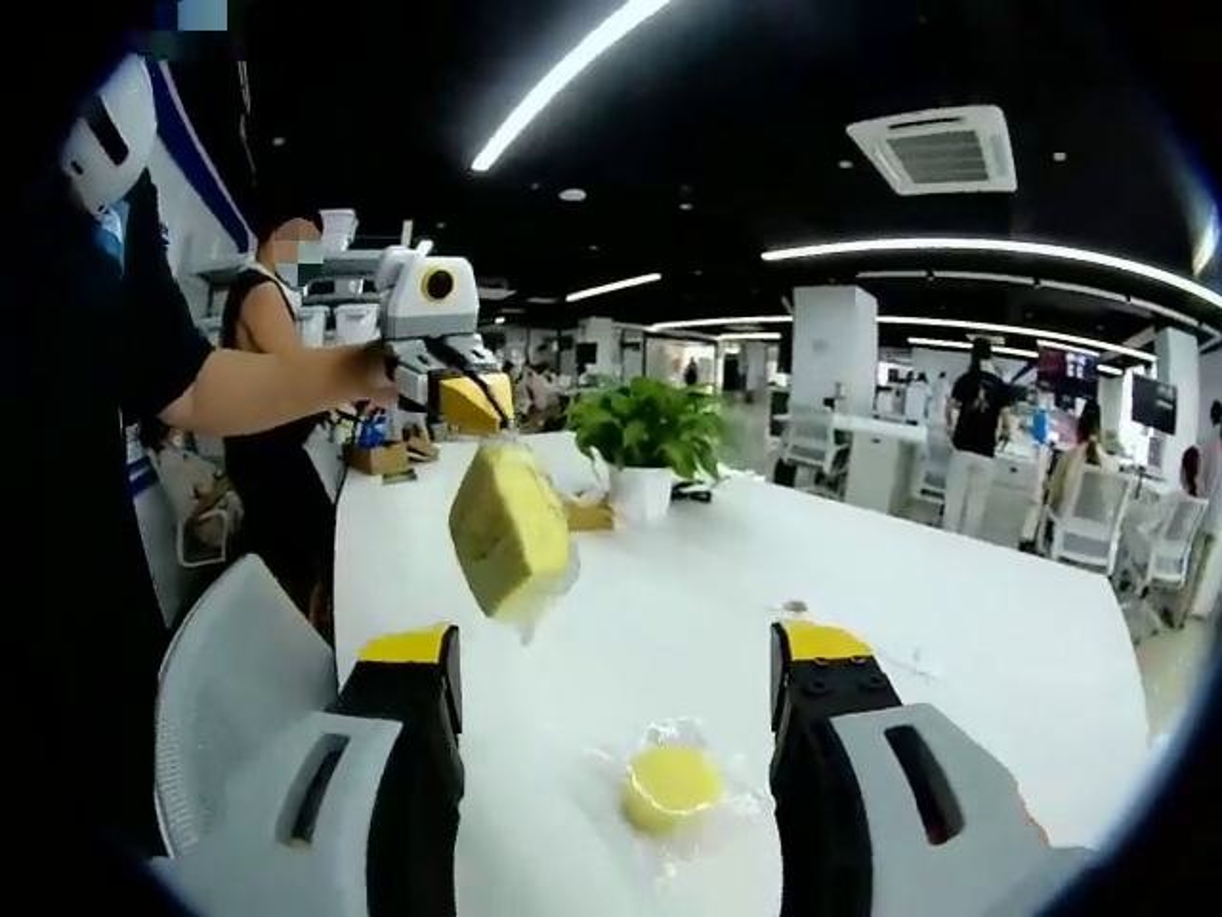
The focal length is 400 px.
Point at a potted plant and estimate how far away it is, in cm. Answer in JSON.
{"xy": [655, 430], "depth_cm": 81.9}
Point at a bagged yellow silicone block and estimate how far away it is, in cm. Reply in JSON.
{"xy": [506, 514], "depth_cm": 20.4}
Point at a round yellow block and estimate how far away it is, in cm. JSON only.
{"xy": [673, 784], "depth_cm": 22.7}
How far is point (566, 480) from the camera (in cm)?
121.2
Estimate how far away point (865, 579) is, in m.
0.591
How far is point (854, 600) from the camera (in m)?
0.531
